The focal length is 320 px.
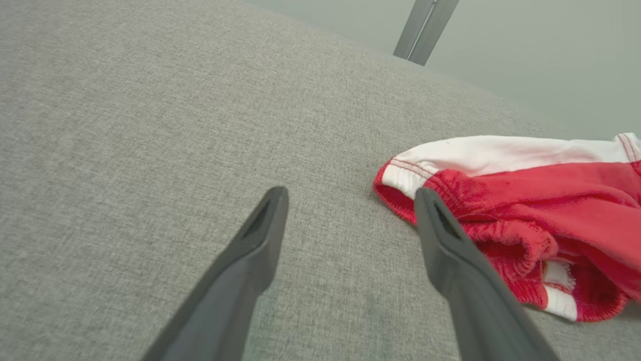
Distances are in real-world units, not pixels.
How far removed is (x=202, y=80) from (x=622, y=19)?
0.715 metres

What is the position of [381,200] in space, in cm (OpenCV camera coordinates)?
(3.7, 1.2, 18.5)

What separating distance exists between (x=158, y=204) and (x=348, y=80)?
18.2 cm

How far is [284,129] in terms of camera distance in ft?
0.674

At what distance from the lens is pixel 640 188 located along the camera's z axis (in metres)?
0.203

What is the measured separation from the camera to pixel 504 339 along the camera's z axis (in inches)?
2.31

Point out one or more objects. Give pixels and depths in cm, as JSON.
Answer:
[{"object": "metal post", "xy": [438, 2], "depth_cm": 55.6}, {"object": "garment", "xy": [549, 211], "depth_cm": 15.4}]

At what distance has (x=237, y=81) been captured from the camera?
22.7cm

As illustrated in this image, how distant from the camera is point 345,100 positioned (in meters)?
0.246

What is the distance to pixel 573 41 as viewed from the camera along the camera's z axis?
1.789 ft

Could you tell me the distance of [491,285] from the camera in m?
0.067

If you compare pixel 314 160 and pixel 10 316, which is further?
pixel 314 160

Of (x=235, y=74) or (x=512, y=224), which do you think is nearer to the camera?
(x=512, y=224)

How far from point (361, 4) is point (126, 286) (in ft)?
1.994

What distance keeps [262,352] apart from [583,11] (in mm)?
722

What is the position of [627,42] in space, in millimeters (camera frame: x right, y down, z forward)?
(571, -258, 524)

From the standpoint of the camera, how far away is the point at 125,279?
0.129 m
